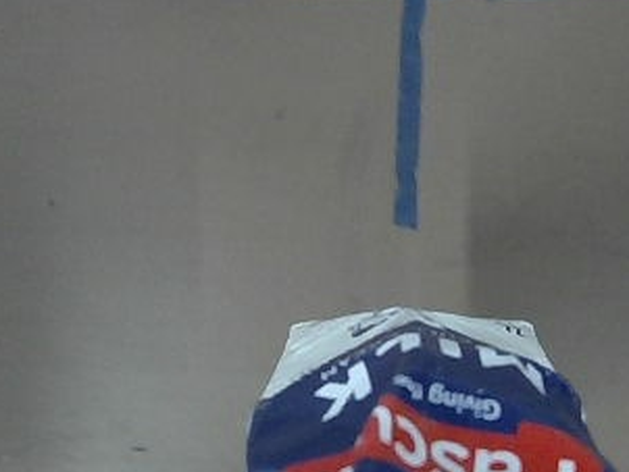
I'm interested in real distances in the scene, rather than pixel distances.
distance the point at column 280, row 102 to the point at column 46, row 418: 0.171 m
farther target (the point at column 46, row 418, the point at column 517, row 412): The point at column 46, row 418
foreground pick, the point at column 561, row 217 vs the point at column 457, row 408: The point at column 457, row 408
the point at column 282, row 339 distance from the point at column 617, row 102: 0.175 m
